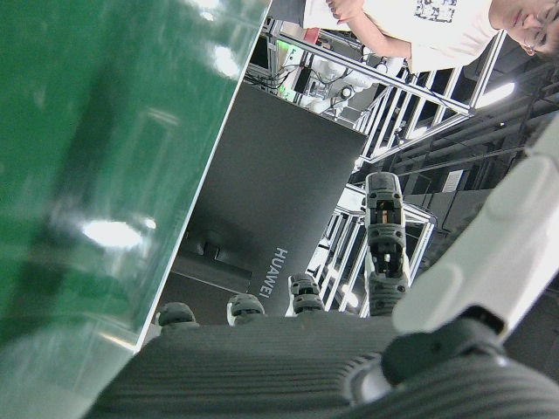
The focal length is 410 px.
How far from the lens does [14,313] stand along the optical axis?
0.10 metres

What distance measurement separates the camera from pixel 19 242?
89 mm

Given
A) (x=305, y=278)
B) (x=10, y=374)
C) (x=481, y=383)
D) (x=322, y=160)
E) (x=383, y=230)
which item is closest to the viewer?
(x=481, y=383)

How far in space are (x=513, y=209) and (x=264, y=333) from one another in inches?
2.23

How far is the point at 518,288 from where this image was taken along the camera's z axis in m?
0.07

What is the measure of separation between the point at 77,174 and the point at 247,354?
0.205 ft

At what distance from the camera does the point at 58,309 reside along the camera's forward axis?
4.86 inches

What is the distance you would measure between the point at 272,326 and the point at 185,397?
0.03m

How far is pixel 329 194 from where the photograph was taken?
60.0cm

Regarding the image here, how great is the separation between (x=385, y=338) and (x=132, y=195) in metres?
0.10

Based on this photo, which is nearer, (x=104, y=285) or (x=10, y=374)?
(x=10, y=374)

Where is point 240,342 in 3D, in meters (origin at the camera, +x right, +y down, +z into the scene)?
(-0.009, 0.028, 0.087)

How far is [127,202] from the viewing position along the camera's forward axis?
0.488 feet

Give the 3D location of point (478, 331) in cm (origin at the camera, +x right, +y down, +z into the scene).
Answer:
(3.3, 2.0, 6.8)

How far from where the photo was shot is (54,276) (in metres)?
0.11

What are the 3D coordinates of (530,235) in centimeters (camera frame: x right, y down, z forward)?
(4.4, 0.4, 7.1)

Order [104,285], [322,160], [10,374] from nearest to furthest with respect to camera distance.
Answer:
1. [10,374]
2. [104,285]
3. [322,160]

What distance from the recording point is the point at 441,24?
141.8 cm

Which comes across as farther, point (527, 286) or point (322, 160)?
point (322, 160)

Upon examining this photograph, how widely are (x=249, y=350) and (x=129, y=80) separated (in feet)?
0.26

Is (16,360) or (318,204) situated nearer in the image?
(16,360)

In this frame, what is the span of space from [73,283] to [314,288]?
0.14 m

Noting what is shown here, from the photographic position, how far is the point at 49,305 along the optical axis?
117mm
